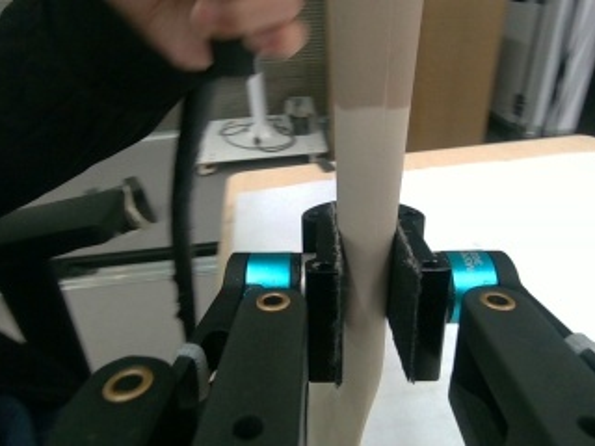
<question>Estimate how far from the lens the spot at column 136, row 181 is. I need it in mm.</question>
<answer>1856 mm.</answer>
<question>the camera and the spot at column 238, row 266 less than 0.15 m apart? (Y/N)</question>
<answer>Y.</answer>
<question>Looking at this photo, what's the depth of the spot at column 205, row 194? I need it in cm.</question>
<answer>184.0 cm.</answer>
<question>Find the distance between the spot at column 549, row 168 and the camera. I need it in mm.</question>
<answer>512 mm.</answer>
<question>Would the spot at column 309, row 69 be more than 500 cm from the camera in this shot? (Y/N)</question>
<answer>N.</answer>
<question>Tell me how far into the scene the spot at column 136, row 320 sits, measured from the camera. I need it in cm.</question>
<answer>124.4 cm.</answer>
